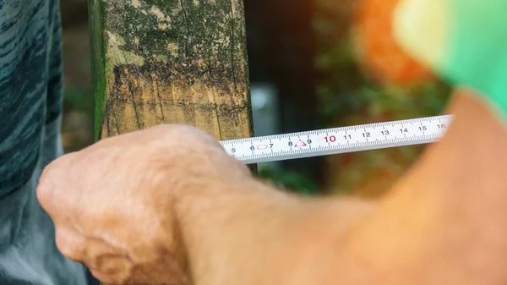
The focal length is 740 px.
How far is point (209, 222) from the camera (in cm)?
24.1
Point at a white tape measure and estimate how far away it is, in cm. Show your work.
Position in the image: (339, 140)
Endpoints: (227, 152), (447, 127)
Apparent size = √((447 − 227)² + (152 − 127)²) = 221 px
Physical size ≈ 11.6 cm
Distance = focal length × physical size ÷ apparent size = 740 × 11.6 ÷ 221 = 38.8 cm
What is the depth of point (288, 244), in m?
0.222
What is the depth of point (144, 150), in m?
0.260
